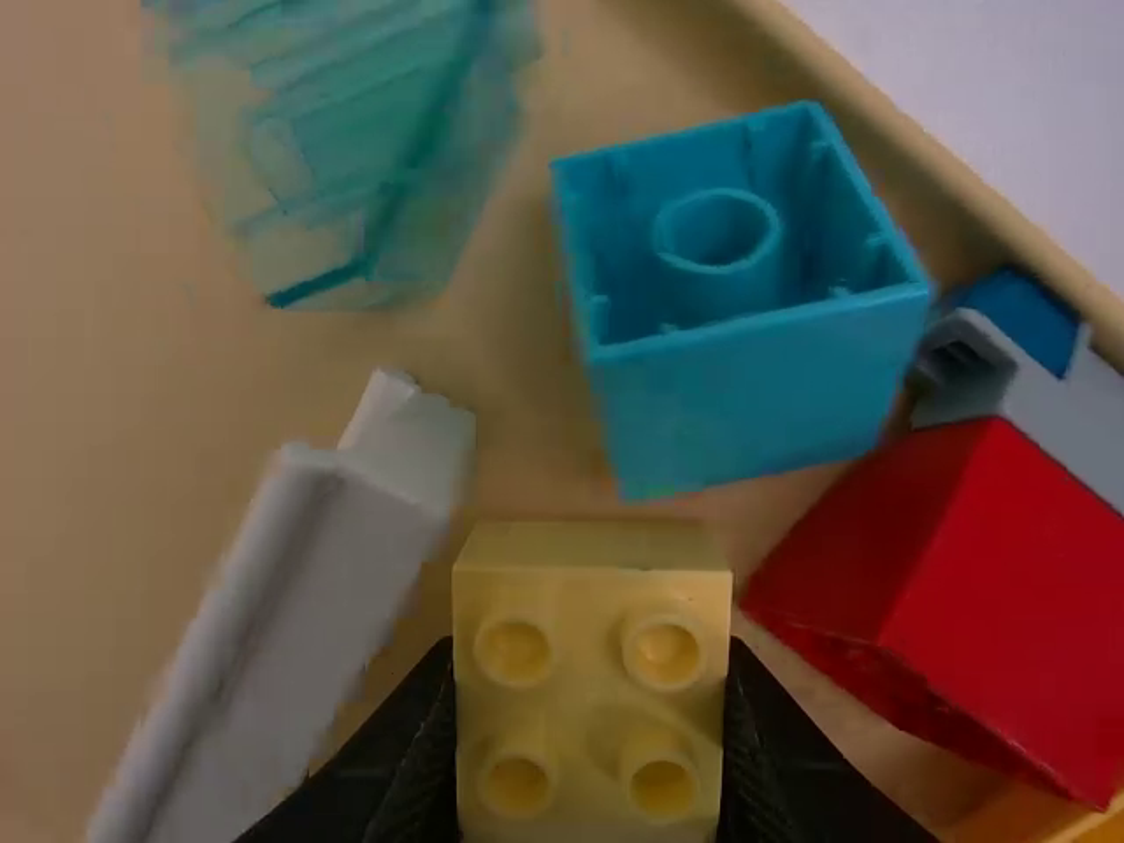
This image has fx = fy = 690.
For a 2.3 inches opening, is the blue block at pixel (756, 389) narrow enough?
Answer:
yes
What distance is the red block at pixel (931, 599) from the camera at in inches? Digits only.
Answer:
2.8
